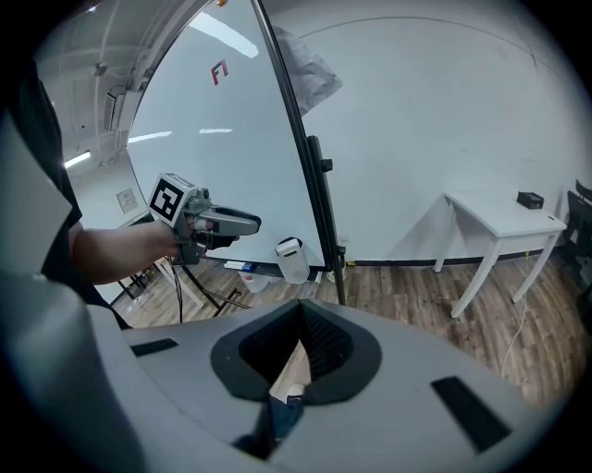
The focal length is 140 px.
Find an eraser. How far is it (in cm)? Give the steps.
Position in the image: (289, 247)
Opposite edges: (279, 266), (305, 258)
Apparent size = √((305 - 279)² + (266 - 258)²) = 27 px
Actual size ≈ 6.7 cm
Depth = focal length · actual size / apparent size = 140 · 6.7 / 27 = 34.7 cm
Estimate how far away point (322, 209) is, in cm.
28.8
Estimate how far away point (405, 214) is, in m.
0.979
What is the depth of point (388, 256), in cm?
124.1
